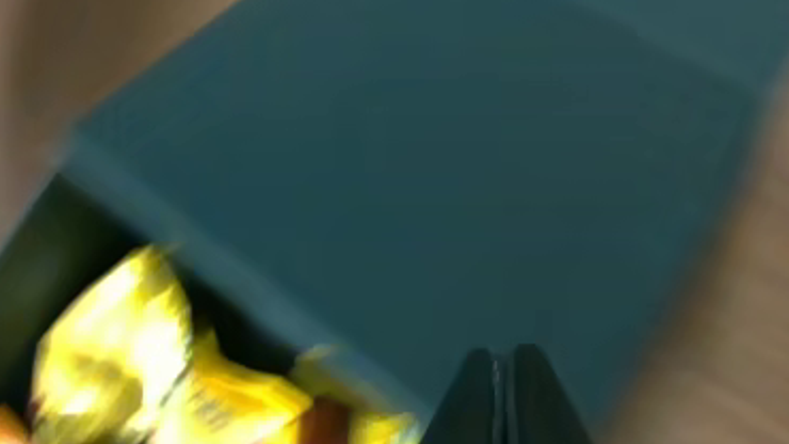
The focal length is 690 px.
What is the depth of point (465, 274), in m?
0.221
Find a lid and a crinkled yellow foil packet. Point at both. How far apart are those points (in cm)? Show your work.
Lid: pixel (431, 148), depth ≈ 24.8 cm
Crinkled yellow foil packet: pixel (109, 368), depth ≈ 27.4 cm
Gap across the image ≈ 15.8 cm
Depth gap = 27.4 - 24.8 = 2.6 cm
Total distance = √(gap across the image² + depth gap²) = √(15.8² + 2.6²) = 16.0 cm
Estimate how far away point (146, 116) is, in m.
0.242
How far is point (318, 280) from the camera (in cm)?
21.5
